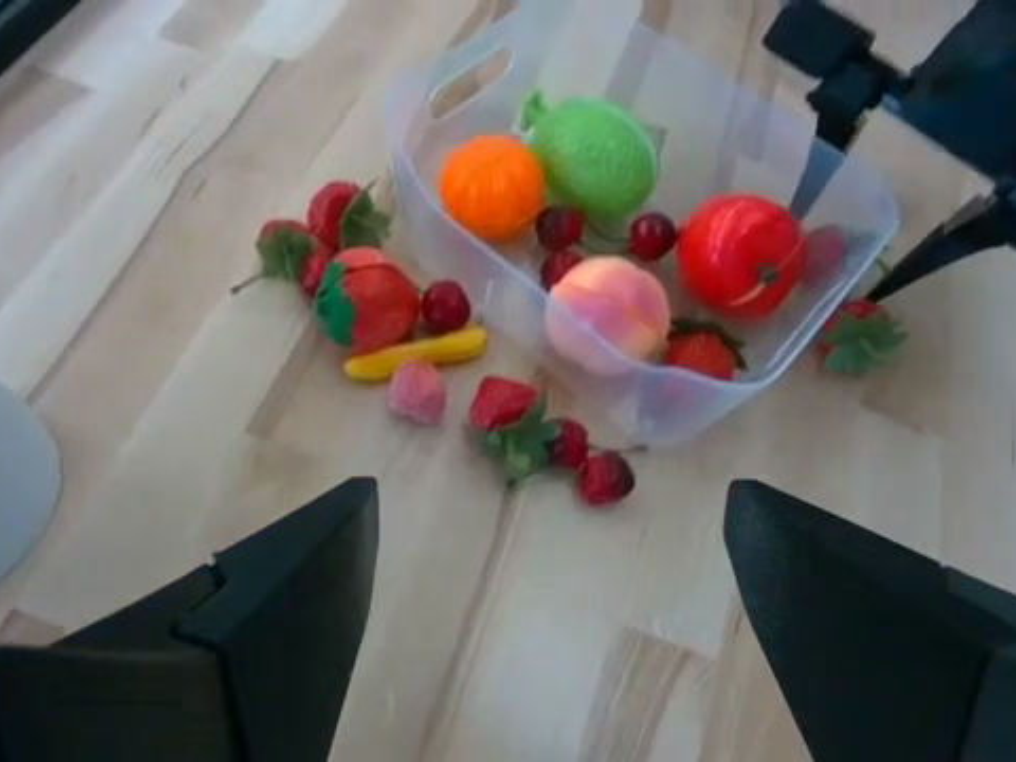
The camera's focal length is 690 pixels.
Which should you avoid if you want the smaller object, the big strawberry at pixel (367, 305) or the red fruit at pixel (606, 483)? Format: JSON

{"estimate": "the big strawberry"}

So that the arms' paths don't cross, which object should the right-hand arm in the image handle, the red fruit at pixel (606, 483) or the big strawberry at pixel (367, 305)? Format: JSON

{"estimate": "the red fruit"}

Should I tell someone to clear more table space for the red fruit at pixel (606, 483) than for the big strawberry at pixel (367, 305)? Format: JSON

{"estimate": "no"}

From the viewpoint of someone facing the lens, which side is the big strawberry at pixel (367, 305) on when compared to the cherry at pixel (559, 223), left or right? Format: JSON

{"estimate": "right"}

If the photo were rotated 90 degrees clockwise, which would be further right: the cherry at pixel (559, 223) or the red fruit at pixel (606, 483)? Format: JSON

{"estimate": "the cherry"}

